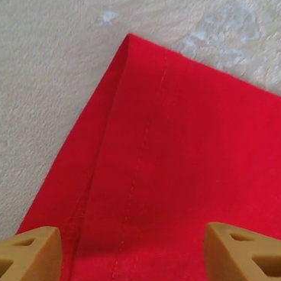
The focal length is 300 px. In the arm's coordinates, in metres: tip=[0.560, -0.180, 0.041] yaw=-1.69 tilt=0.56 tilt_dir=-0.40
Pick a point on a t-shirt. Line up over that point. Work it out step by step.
T-shirt: at (215, 169)
Where the gripper would land: (123, 227)
Error right in the picture ≈ 0.035 m
Error up in the picture ≈ 0.020 m
Picture right, in the arm's axes = (cos(yaw), sin(yaw)) = (cos(-1.69), sin(-1.69)) = (-0.119, -0.993)
Picture up, in the arm's axes = (-sin(yaw), cos(yaw)) = (0.993, -0.119)
Move = error right × picture right + error up × picture up = 0.035 × (-0.119, -0.993) + 0.020 × (0.993, -0.119) = (0.016, -0.037) m
Target = tip + move = (0.560, -0.180) + (0.016, -0.037) = (0.576, -0.217) m
Length of the move = √(0.016² + (-0.037)²) = 0.040 m
Lined up already (within 0.02 m)? 0.040 ≥ 0.02, so no
